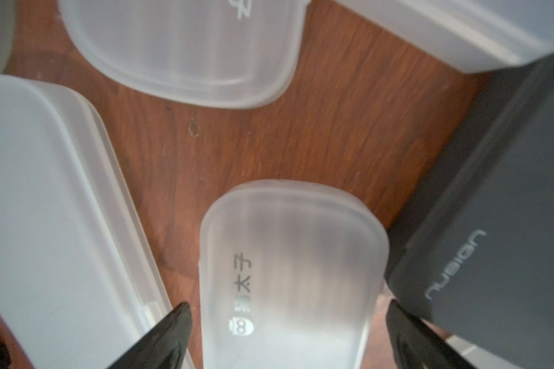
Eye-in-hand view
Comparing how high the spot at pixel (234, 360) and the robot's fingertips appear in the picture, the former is lower.
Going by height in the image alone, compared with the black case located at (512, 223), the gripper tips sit lower.
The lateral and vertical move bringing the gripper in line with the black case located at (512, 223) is 67 mm right and 51 mm up.
